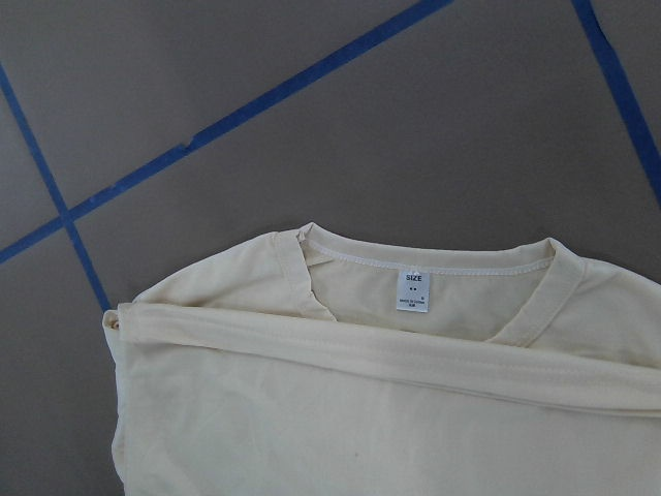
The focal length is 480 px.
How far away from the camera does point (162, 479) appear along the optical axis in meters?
0.365

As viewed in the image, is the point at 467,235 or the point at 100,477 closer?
the point at 467,235

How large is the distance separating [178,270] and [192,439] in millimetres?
130

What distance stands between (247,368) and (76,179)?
0.658 ft

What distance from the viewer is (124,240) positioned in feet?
1.208

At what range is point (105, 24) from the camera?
35.2 centimetres

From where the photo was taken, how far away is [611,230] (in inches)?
10.86

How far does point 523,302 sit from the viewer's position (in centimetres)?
29.2

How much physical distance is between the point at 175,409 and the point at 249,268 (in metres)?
0.131

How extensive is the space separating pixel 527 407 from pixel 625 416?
5.2cm

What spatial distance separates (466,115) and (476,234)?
0.073 m

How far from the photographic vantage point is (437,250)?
0.303 meters

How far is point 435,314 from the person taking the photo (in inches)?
12.20

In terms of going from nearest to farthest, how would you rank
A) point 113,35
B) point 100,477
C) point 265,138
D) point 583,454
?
point 583,454, point 265,138, point 113,35, point 100,477

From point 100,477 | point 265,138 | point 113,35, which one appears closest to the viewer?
point 265,138

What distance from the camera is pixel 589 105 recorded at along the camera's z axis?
270 millimetres

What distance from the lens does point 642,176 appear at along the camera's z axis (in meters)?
0.267

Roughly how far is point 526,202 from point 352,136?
115 mm

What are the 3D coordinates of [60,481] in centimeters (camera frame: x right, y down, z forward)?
(-24.5, 21.2, 43.0)

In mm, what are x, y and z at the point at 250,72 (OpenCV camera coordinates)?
(-55, -117, 323)

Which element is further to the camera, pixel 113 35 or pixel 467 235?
pixel 113 35

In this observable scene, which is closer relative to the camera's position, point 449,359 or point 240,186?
point 449,359

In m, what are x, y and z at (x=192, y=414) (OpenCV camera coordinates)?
(-0.106, 0.128, 0.364)
